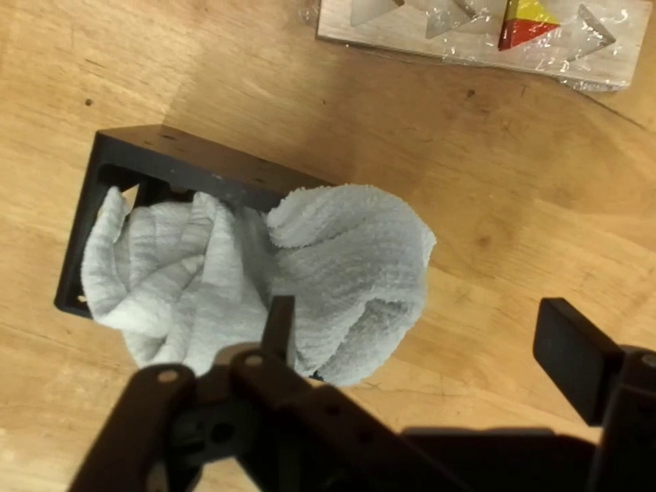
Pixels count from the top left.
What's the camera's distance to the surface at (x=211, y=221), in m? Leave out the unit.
0.223
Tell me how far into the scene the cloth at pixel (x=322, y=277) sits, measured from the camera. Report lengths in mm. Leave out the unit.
206
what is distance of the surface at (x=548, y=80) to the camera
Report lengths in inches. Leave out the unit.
13.7
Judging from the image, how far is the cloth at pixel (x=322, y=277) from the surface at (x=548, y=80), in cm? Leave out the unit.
24.4
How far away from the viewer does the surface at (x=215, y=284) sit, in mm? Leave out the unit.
205
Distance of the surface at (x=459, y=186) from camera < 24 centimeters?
no
